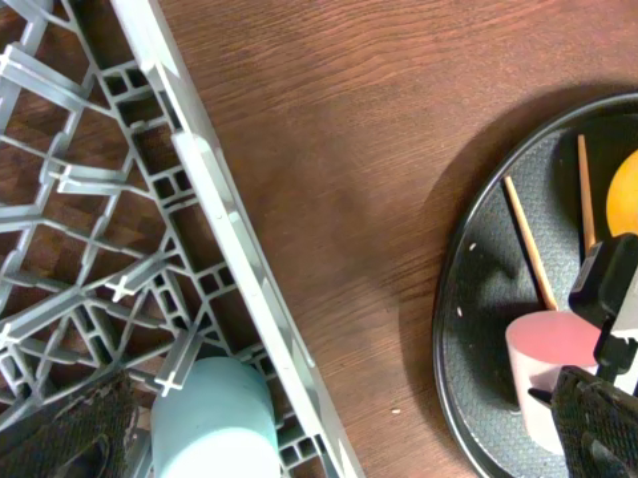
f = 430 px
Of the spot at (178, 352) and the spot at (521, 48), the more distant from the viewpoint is the spot at (521, 48).
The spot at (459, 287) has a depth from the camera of 12.7 in.
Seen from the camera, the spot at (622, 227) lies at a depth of 12.3 in.
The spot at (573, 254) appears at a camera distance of 13.2 in.
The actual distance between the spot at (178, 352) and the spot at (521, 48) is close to 12.6 in.
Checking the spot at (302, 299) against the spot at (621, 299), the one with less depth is the spot at (621, 299).
